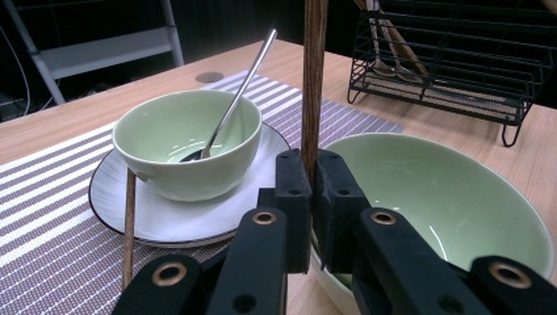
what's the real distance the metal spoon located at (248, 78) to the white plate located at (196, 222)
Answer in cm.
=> Straight line: 14.4 centimeters.
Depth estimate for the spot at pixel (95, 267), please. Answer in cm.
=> Looks like 21.4 centimeters.
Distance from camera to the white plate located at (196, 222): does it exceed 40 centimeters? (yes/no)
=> no
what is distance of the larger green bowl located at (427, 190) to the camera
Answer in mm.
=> About 207 millimeters from the camera.
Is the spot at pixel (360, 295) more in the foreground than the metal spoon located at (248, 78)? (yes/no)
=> yes
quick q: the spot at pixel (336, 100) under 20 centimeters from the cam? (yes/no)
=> no
